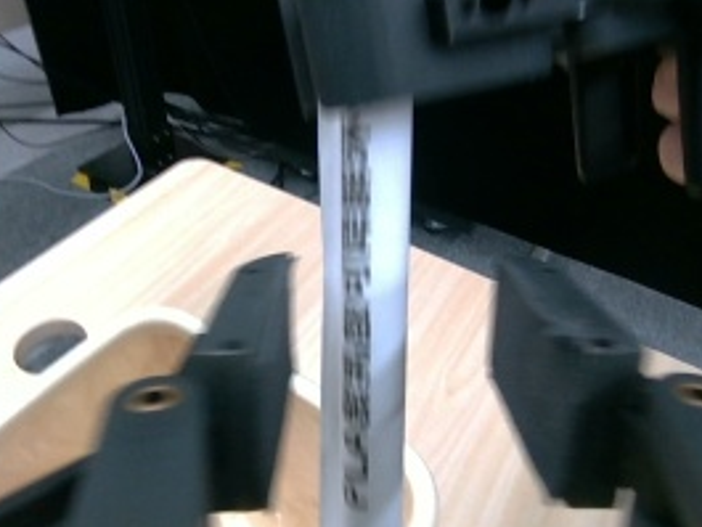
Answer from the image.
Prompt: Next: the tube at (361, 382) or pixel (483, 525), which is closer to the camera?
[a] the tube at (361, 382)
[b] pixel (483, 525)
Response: [a]

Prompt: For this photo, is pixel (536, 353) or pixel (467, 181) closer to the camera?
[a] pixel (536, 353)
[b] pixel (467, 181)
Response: [a]

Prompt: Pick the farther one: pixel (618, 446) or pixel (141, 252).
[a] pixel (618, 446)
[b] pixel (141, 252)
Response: [b]

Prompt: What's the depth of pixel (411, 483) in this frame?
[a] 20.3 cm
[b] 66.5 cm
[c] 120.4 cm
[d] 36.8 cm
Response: [a]

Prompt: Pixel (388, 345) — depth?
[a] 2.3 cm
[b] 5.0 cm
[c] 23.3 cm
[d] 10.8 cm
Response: [d]

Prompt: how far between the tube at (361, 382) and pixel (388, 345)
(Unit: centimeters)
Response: 0.9 cm

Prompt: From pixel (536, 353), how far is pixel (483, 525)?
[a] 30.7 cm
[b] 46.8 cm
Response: [a]

